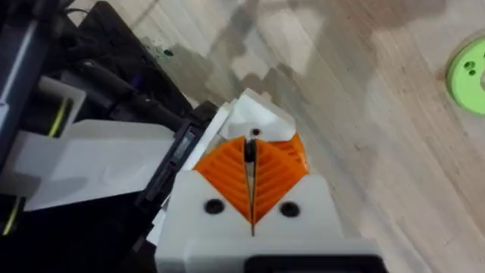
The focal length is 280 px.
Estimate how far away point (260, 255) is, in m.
0.090
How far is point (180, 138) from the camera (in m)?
0.215
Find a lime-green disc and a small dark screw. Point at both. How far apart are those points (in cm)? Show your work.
Lime-green disc: pixel (467, 67), depth ≈ 30.3 cm
Small dark screw: pixel (214, 205), depth ≈ 11.9 cm
Offset in the image plane ≈ 27.5 cm
Depth offset = 30.3 - 11.9 = 18.4 cm
Straight-line distance = √(offset in the image plane² + depth offset²) = √(27.5² + 18.4²) = 33.1 cm
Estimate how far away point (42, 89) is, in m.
0.117
